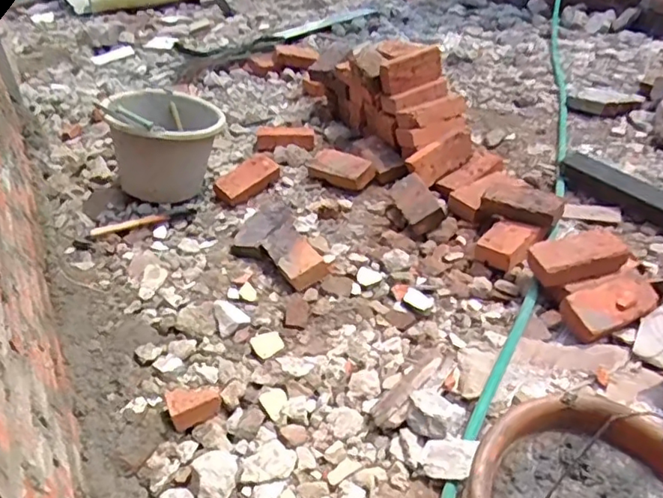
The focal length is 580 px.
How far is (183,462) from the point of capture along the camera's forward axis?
0.86 metres

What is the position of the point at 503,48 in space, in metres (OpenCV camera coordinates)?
(0.689, -0.801, 2.311)

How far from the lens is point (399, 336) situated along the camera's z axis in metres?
1.04

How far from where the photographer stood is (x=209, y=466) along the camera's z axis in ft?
2.63

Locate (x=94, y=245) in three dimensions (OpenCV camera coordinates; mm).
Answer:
(-537, -8, 1309)

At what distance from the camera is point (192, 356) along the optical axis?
103.8 cm

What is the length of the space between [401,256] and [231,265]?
367mm

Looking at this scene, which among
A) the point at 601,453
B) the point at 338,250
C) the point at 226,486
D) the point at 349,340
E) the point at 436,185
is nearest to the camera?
the point at 601,453

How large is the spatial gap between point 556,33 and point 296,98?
3.689ft

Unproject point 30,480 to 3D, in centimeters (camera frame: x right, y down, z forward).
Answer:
(-30.2, 23.2, 58.1)

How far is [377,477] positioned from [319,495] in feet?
0.28

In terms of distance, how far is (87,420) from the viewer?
0.91 m

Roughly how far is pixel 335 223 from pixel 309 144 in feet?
1.38

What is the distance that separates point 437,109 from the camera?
148.3cm

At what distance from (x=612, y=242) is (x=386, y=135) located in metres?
0.70

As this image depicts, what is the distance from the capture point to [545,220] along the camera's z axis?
118.9 centimetres

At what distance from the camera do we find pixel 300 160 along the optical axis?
1.62m

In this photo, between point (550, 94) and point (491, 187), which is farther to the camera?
point (550, 94)

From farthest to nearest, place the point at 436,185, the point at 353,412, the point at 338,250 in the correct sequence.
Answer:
the point at 436,185 → the point at 338,250 → the point at 353,412

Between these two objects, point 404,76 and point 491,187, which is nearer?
point 491,187

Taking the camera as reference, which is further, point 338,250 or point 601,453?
point 338,250

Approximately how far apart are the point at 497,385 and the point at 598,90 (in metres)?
1.28

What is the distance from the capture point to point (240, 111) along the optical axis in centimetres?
194.7
